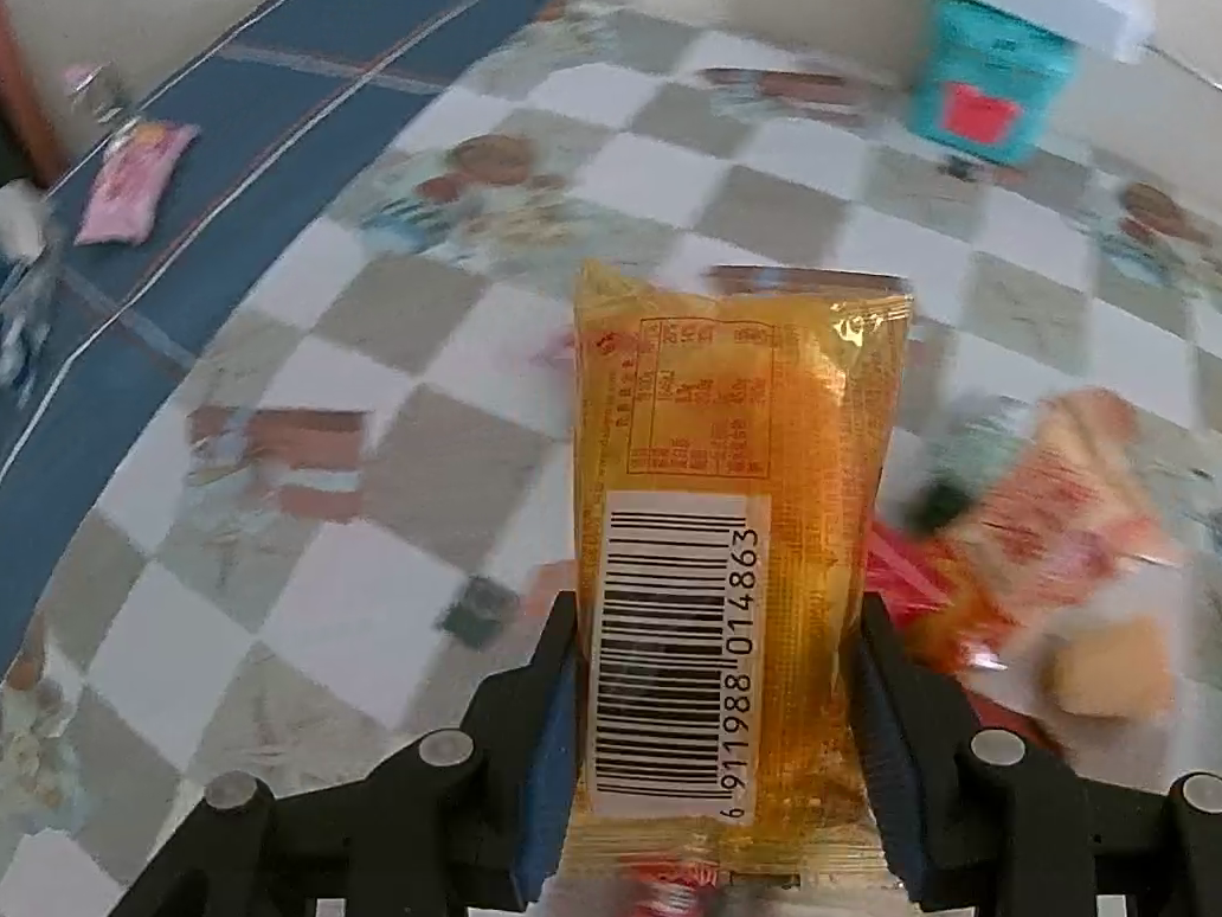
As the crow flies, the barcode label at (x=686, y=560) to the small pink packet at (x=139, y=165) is 16.8in.
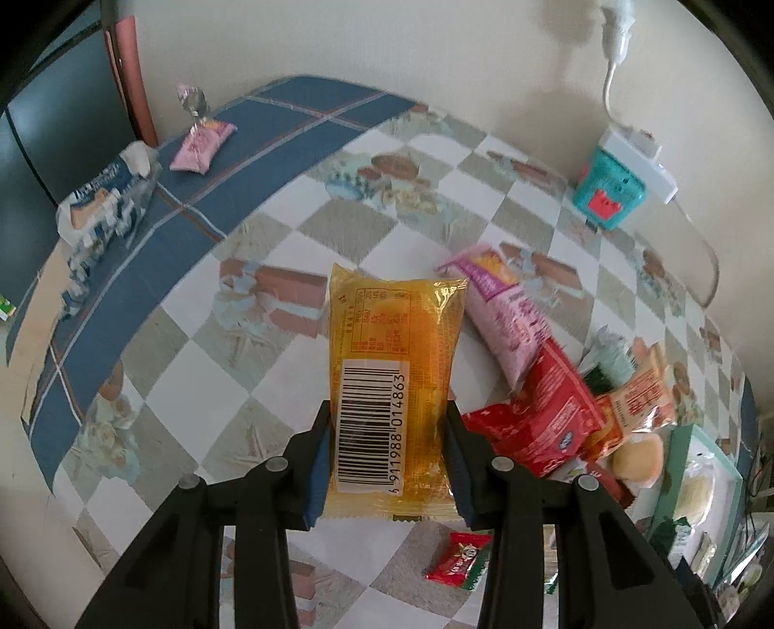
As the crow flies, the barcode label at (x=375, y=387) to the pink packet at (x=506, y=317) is 4.7in.
